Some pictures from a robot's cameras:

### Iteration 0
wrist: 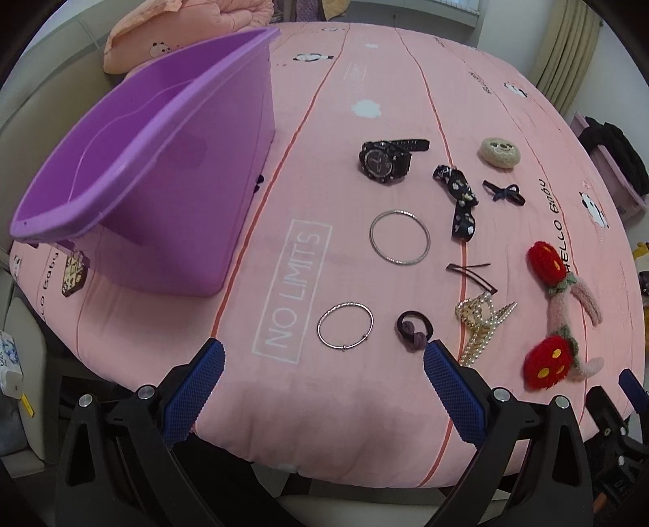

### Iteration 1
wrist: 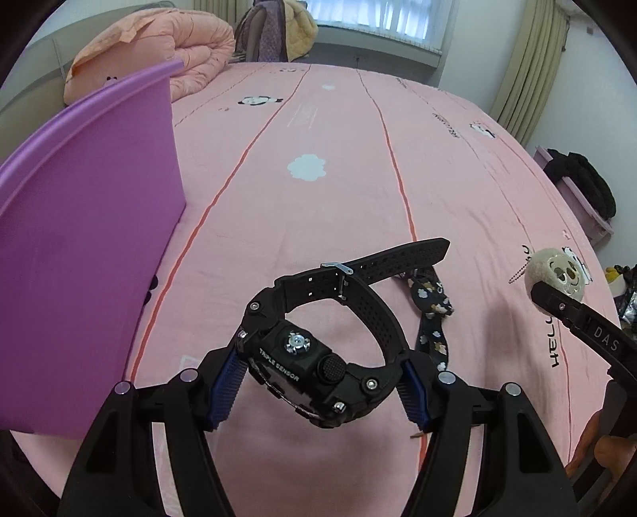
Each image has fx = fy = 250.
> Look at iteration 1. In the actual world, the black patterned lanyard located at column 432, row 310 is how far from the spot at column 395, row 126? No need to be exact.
Approximately 19 inches
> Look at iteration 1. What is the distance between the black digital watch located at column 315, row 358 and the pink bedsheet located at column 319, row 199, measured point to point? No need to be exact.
Approximately 10 inches
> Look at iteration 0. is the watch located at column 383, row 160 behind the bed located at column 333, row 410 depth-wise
Yes
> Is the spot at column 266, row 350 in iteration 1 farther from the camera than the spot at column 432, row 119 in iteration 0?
No
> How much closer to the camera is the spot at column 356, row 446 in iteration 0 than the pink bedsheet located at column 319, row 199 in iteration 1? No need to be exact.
5 inches
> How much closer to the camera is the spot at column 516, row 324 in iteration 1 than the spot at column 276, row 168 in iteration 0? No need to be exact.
4 inches
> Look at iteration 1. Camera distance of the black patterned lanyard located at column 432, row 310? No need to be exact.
Approximately 8 inches
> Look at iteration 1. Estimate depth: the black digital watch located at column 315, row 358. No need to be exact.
Approximately 3 inches
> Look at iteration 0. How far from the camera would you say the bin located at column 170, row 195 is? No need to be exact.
Approximately 5 inches
